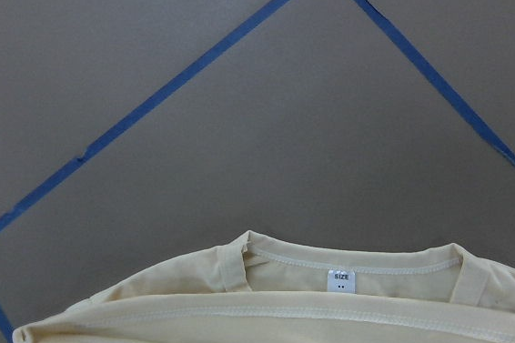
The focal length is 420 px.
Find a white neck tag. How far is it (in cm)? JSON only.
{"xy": [340, 281], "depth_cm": 31.3}
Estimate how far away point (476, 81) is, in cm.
32.6
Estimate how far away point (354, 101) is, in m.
0.334
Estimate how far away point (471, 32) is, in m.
0.332
